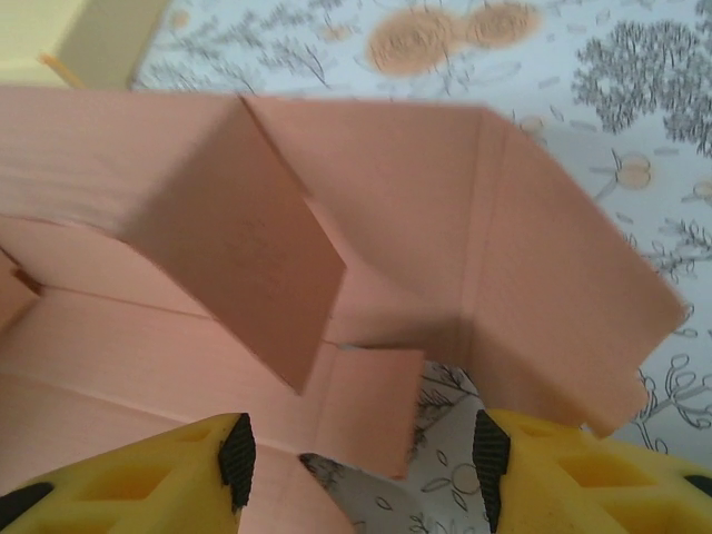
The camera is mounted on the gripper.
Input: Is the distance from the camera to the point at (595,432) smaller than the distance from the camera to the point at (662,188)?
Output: yep
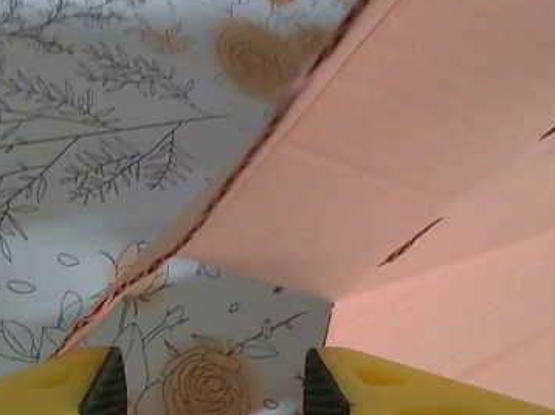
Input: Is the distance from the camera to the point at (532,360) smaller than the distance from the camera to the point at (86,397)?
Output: nope
